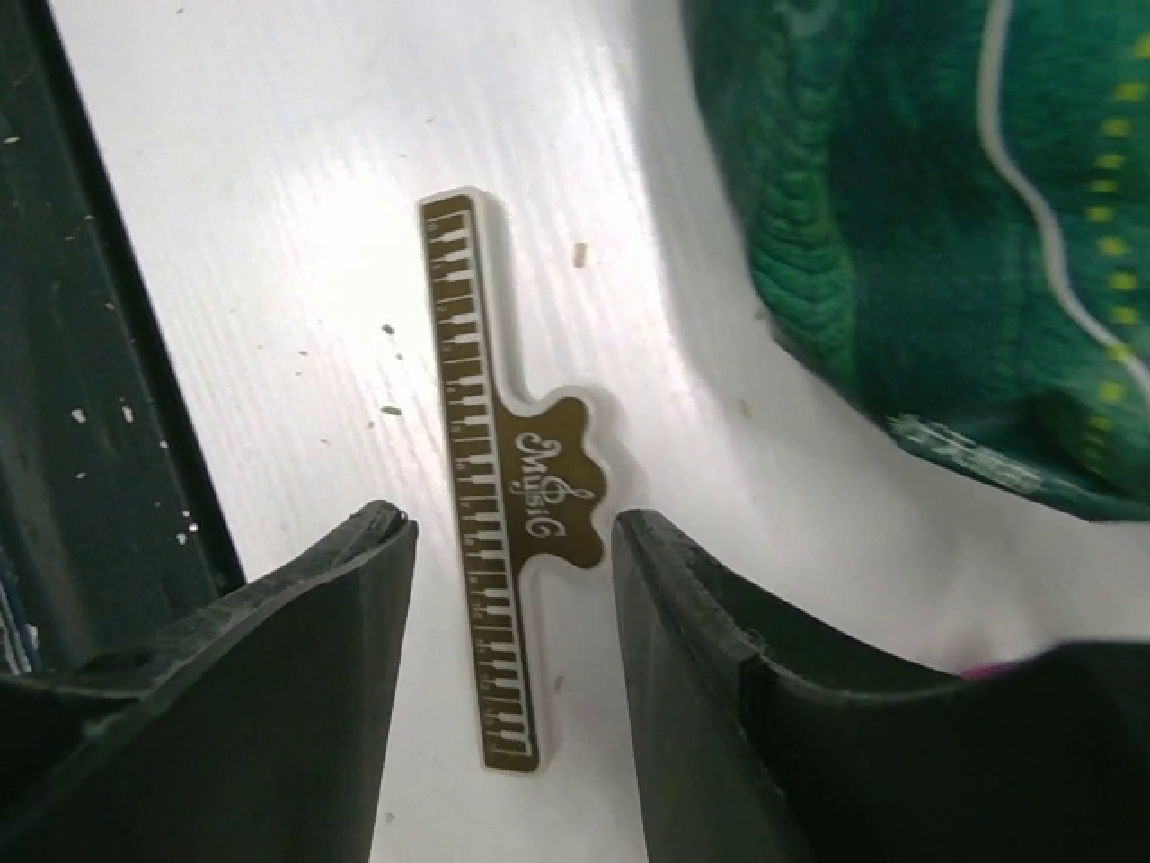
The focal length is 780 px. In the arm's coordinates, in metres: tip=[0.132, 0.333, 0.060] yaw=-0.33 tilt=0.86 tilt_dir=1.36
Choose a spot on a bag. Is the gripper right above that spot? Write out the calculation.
Bag: pixel (1007, 160)
Spot straight below the gripper: (534, 497)
Error right in the image ≈ 0.067 m
Error up in the image ≈ 0.054 m
Image right, in the arm's axes = (cos(yaw), sin(yaw)) = (cos(-0.33), sin(-0.33)) = (0.946, -0.324)
Image up, in the arm's axes = (-sin(yaw), cos(yaw)) = (0.324, 0.946)
Move = error right × image right + error up × image up = 0.067 × (0.946, -0.324) + 0.054 × (0.324, 0.946) = (0.081, 0.029) m
Target = tip + move = (0.132, 0.333) + (0.081, 0.029) = (0.213, 0.362) m
Length of the move = √(0.081² + 0.029²) = 0.086 m
Lined up (within 0.02 m)? 0.086 ≥ 0.02, so no
